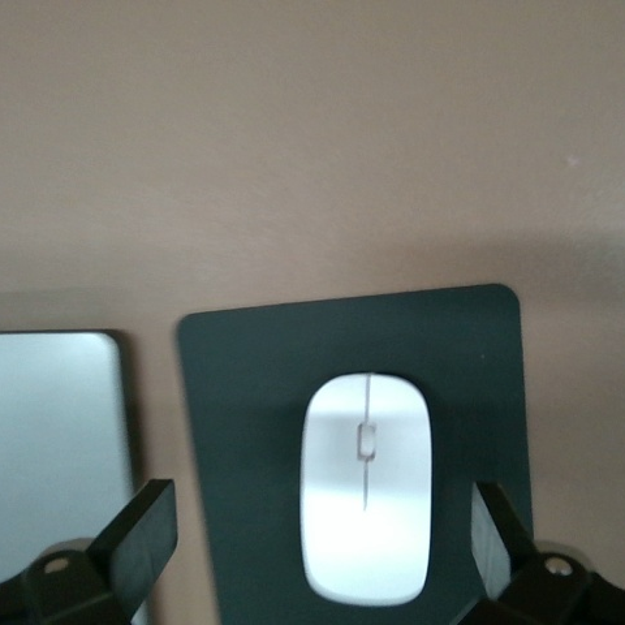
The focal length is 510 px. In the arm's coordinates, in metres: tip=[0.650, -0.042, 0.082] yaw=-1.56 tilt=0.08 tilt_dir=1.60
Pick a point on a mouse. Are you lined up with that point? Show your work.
Mouse: pixel (365, 486)
Going straight down, the gripper lands at: (344, 441)
Offset right in the picture ≈ 0.009 m
Offset up in the picture ≈ -0.021 m
Picture right, in the arm's axes = (cos(yaw), sin(yaw)) = (cos(-1.56), sin(-1.56)) = (0.011, -1.000)
Picture up, in the arm's axes = (-sin(yaw), cos(yaw)) = (1.000, 0.011)
Move = offset right · picture right + offset up · picture up = 0.009 · (0.011, -1.000) + (-0.021) · (1.000, 0.011) = (-0.021, -0.009) m
Goal = tip + move = (0.650, -0.042) + (-0.021, -0.009) = (0.629, -0.051) m
Distance to move = √((-0.021)² + (-0.009)²) = 0.023 m
Lined up (within 0.02 m)? 0.023 ≥ 0.02, so no
